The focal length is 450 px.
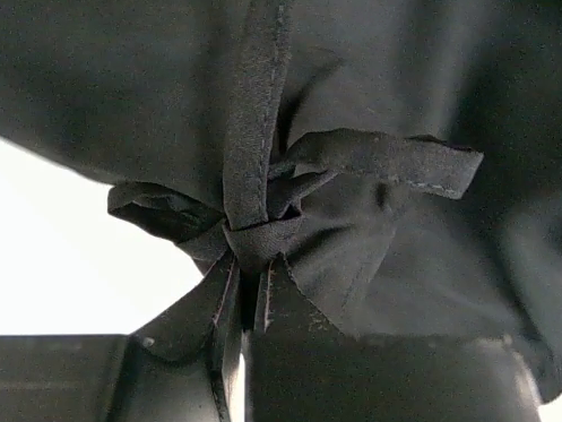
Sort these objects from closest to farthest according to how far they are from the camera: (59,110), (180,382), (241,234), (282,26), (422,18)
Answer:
1. (180,382)
2. (282,26)
3. (241,234)
4. (59,110)
5. (422,18)

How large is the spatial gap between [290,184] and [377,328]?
137 millimetres

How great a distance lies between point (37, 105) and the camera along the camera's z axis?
147 millimetres

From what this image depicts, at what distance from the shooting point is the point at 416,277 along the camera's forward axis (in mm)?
243

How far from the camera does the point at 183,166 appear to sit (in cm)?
16.5

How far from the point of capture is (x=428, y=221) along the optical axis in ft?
0.766

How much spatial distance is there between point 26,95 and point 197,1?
0.065m

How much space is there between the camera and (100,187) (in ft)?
0.564

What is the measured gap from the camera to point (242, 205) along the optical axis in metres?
0.112

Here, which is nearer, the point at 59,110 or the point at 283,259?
the point at 283,259

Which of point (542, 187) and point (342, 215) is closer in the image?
point (342, 215)

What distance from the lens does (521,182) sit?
22.3 centimetres

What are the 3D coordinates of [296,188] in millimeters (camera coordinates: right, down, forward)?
(5, -7, 133)

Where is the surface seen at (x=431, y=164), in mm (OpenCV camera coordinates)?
(44, -14, 132)

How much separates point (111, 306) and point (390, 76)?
0.168 meters

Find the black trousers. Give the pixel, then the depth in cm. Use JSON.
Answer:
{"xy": [370, 69], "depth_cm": 18.5}

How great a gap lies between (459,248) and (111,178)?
181mm

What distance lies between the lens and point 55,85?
0.146 metres
